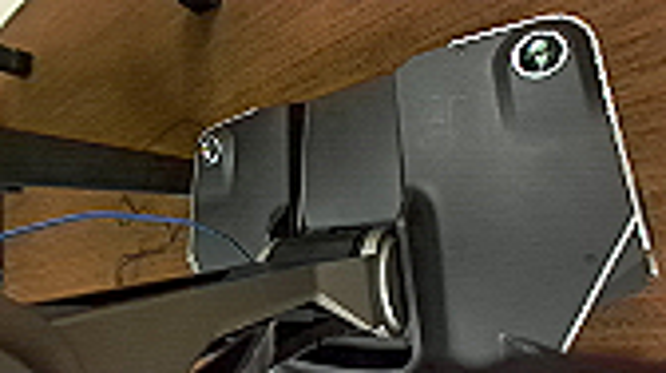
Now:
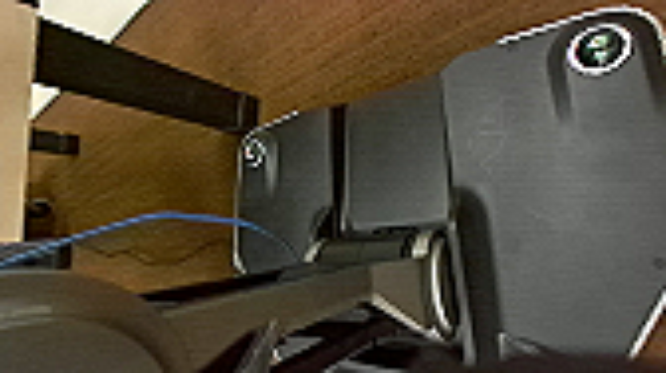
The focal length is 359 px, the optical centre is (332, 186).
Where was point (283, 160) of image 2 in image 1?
[240, 157]
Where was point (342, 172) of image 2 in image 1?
[299, 170]
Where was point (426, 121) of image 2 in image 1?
[381, 120]
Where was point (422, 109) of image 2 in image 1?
[377, 108]
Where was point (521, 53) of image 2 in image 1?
[468, 56]
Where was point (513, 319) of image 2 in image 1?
[459, 316]
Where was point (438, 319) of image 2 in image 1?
[386, 318]
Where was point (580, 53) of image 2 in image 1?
[522, 58]
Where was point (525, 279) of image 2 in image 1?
[470, 276]
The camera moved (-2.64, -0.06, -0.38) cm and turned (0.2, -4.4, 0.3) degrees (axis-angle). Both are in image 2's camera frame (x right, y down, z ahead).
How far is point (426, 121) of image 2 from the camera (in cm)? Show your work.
In image 1: (381, 120)
Lens distortion: small
With the camera's turn undone = (381, 120) rotated by (-0.2, 4.4, -0.3) degrees = (409, 120)
Parallax in x = 409 - 426 = -17 px
Pixels from centre = 409 - 332 = 77 px
Depth = (focal length · move right - pixels from centre · move ahead) / parallax = (359 · (-2.64) - 77 · (-0.38)) / (-17) = (-947.76 - (-29.26)) / (-17) = -918.5 / (-17) = 54.0 cm
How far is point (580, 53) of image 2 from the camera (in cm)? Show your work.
In image 1: (522, 58)
Lens distortion: small
With the camera's turn undone = (522, 58) rotated by (-0.2, 4.4, -0.3) degrees = (558, 53)
Parallax in x = 558 - 580 = -22 px
Pixels from centre = 558 - 332 = 226 px
Depth = (focal length · move right - pixels from centre · move ahead) / parallax = (359 · (-2.64) - 226 · (-0.38)) / (-22) = (-947.76 - (-85.88)) / (-22) = -861.88 / (-22) = 39.2 cm
